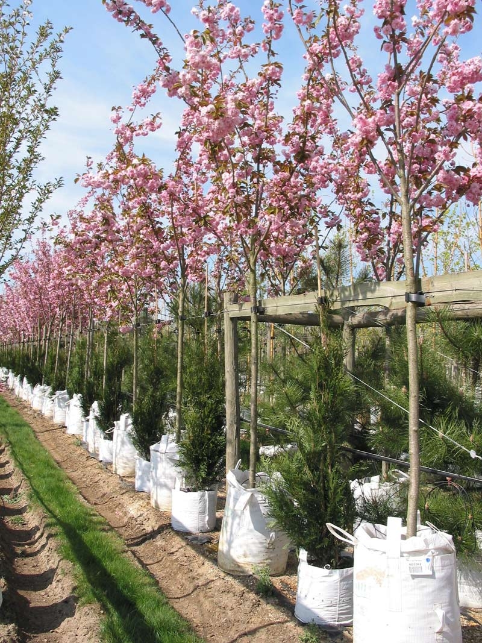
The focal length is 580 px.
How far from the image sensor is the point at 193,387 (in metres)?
5.84

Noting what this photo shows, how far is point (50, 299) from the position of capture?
16.0 m

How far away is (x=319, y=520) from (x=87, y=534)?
2478mm

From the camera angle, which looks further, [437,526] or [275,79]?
[275,79]

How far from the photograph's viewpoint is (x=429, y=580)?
2631mm

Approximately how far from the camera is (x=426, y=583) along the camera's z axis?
263cm

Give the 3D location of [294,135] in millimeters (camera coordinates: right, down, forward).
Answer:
(415, -1444, 4520)

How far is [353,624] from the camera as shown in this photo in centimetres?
285

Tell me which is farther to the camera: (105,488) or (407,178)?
(105,488)

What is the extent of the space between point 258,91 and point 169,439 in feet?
12.1

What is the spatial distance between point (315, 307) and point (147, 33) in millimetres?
2446

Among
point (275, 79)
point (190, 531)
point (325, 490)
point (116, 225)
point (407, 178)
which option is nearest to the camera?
point (407, 178)

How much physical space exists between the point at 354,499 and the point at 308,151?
2554 mm

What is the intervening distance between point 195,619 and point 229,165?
327cm

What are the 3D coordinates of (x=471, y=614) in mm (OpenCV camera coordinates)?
(1371, 1742, 3455)

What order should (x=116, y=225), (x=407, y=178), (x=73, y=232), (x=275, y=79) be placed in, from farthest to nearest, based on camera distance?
(x=73, y=232)
(x=116, y=225)
(x=275, y=79)
(x=407, y=178)

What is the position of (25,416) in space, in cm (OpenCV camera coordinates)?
(-534, 235, 1441)

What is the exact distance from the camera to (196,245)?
740cm

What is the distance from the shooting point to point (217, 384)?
5.91 metres

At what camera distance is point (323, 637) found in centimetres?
332

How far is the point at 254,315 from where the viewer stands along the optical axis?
4559 millimetres

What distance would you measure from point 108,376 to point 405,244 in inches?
292

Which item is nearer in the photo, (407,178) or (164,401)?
(407,178)
